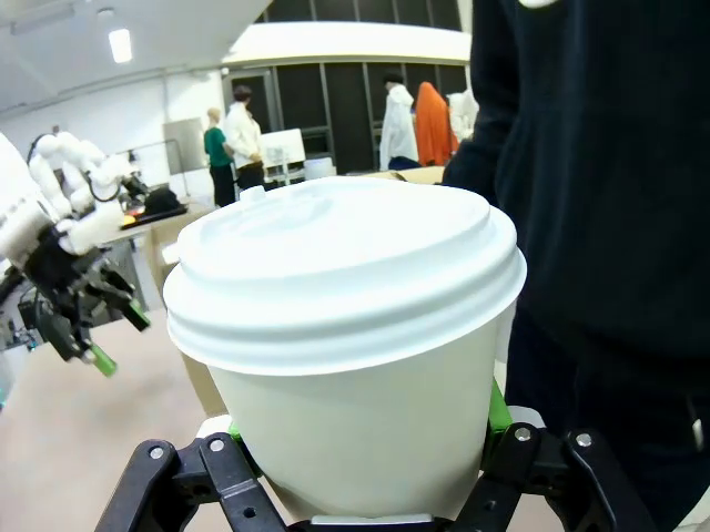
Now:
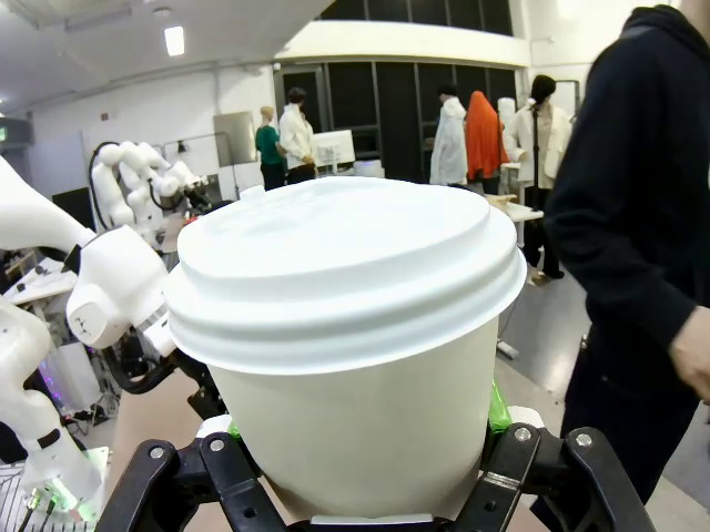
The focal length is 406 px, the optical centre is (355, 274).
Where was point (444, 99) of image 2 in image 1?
[390, 87]
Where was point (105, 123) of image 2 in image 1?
[56, 135]
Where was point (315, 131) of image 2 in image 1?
[263, 131]
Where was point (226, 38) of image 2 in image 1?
[172, 41]
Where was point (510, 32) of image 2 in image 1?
[459, 27]
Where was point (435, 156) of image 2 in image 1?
[383, 146]
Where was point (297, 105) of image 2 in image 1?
[243, 104]
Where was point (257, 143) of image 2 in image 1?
[206, 146]
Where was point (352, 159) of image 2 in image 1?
[302, 158]
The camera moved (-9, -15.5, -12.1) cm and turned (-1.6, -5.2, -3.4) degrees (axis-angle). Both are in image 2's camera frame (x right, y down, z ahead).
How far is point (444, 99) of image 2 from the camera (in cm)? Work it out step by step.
Same point in image 1: (390, 87)
Lens distortion: too large to triangulate
Estimated depth ≈ 352.0 cm
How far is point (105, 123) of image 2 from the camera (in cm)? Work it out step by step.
Same point in image 1: (56, 135)
Lens distortion: too large to triangulate
Estimated depth ≈ 505.3 cm
